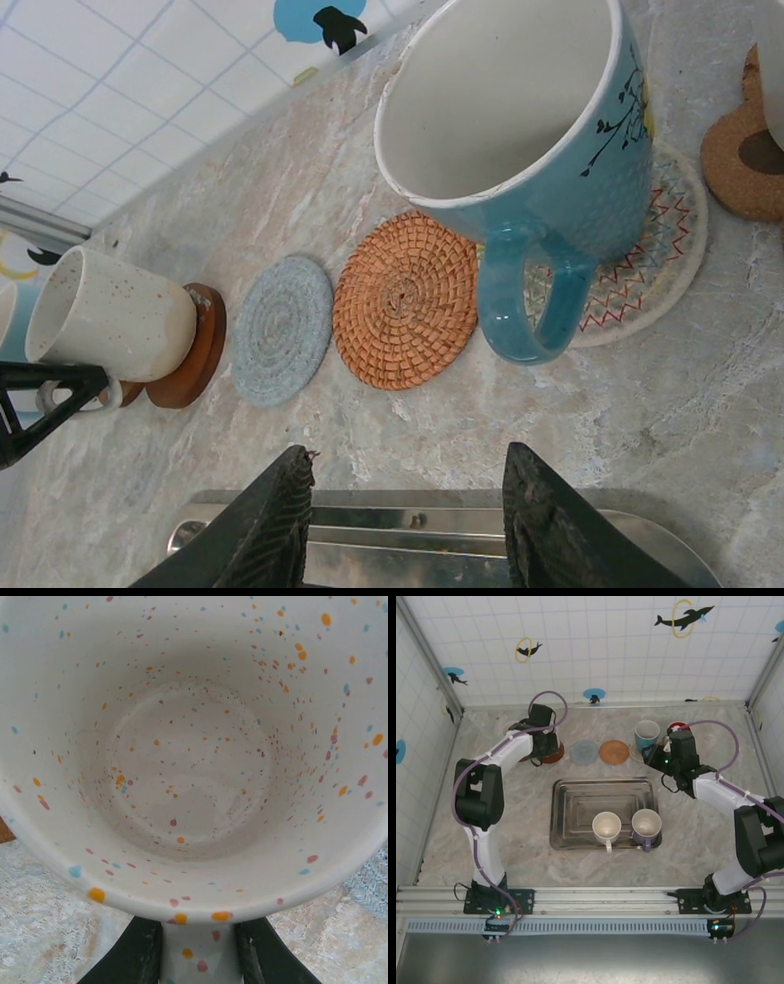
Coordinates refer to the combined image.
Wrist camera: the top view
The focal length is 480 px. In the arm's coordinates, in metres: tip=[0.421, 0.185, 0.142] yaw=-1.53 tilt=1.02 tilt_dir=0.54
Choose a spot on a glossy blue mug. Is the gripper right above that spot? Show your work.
Glossy blue mug: at (540, 135)
Where the gripper would land: (606, 480)
Error right in the image ≈ 0.008 m (measured in the arm's xy plane; from this camera angle, the point appears left of the landing spot)
Error up in the image ≈ 0.133 m
Image right, in the arm's axes = (cos(yaw), sin(yaw)) = (cos(-1.53), sin(-1.53)) = (0.041, -0.999)
Image up, in the arm's axes = (-sin(yaw), cos(yaw)) = (0.999, 0.041)
Move = error right × image right + error up × image up = 0.008 × (0.041, -0.999) + 0.133 × (0.999, 0.041) = (0.133, -0.003) m
New position = tip + move = (0.421, 0.185) + (0.133, -0.003) = (0.554, 0.182) m
Distance to move = √(0.133² + (-0.003)²) = 0.133 m
Lined up (within 0.02 m)? 0.133 ≥ 0.02, so no
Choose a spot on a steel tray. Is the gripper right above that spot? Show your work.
Steel tray: at (432, 566)
Where the gripper would land: (606, 480)
Error right in the image ≈ -0.086 m
Error up in the image ≈ -0.037 m
Image right, in the arm's axes = (cos(yaw), sin(yaw)) = (cos(-1.53), sin(-1.53)) = (0.041, -0.999)
Image up, in the arm's axes = (-sin(yaw), cos(yaw)) = (0.999, 0.041)
Move = error right × image right + error up × image up = -0.086 × (0.041, -0.999) + (-0.037) × (0.999, 0.041) = (-0.040, 0.084) m
New position = tip + move = (0.421, 0.185) + (-0.040, 0.084) = (0.381, 0.269) m
Distance to move = √((-0.040)² + 0.084²) = 0.093 m
Lined up (within 0.02 m)? 0.093 ≥ 0.02, so no
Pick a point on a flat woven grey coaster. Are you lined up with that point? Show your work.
Flat woven grey coaster: at (285, 329)
Where the gripper would land: (606, 480)
Error right in the image ≈ -0.199 m
Error up in the image ≈ 0.101 m
Image right, in the arm's axes = (cos(yaw), sin(yaw)) = (cos(-1.53), sin(-1.53)) = (0.041, -0.999)
Image up, in the arm's axes = (-sin(yaw), cos(yaw)) = (0.999, 0.041)
Move = error right × image right + error up × image up = -0.199 × (0.041, -0.999) + 0.101 × (0.999, 0.041) = (0.093, 0.203) m
New position = tip + move = (0.421, 0.185) + (0.093, 0.203) = (0.514, 0.388) m
Distance to move = √(0.093² + 0.203²) = 0.223 m
Lined up (within 0.02 m)? 0.223 ≥ 0.02, so no
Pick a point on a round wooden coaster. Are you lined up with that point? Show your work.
Round wooden coaster: at (202, 350)
Where the gripper would land: (606, 480)
Error right in the image ≈ -0.291 m
Error up in the image ≈ 0.101 m
Image right, in the arm's axes = (cos(yaw), sin(yaw)) = (cos(-1.53), sin(-1.53)) = (0.041, -0.999)
Image up, in the arm's axes = (-sin(yaw), cos(yaw)) = (0.999, 0.041)
Move = error right × image right + error up × image up = -0.291 × (0.041, -0.999) + 0.101 × (0.999, 0.041) = (0.089, 0.295) m
New position = tip + move = (0.421, 0.185) + (0.089, 0.295) = (0.510, 0.480) m
Distance to move = √(0.089² + 0.295²) = 0.308 m
Lined up (within 0.02 m)? 0.308 ≥ 0.02, so no
